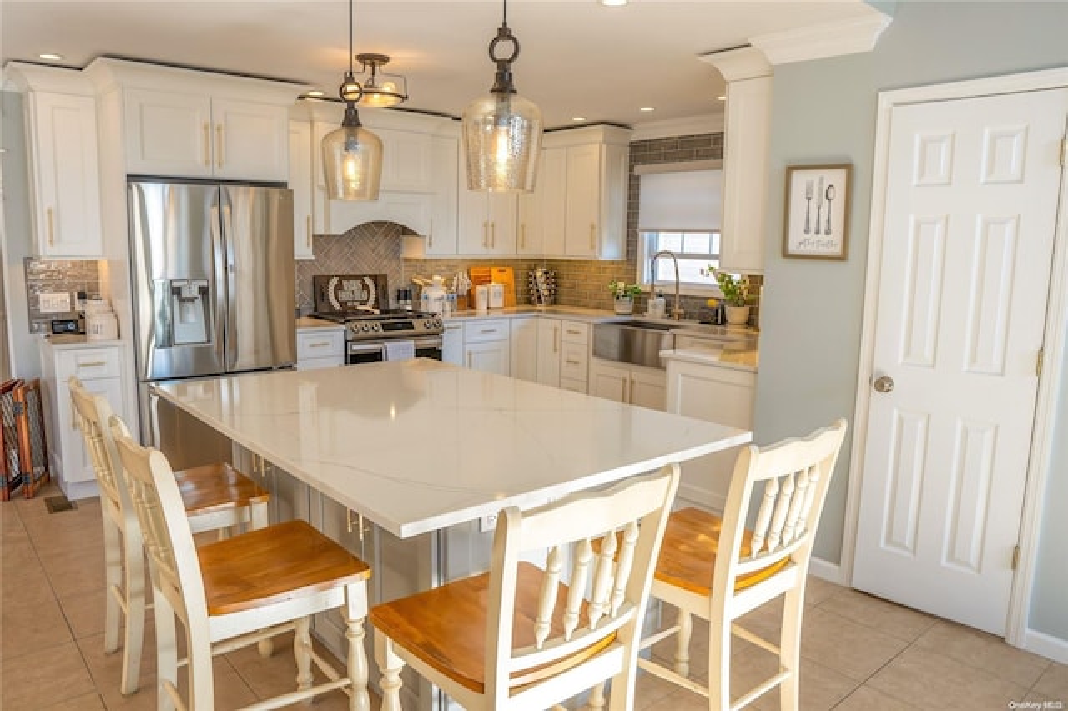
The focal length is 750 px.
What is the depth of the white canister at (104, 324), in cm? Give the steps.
Opposite edges: (85, 326), (118, 326)
Physical span ≈ 19.1 cm
Span in pixels = 118 - 85 = 33 px
Depth = focal length * physical span / span in pixels = 750 * 19.1 / 33 = 434.1 cm
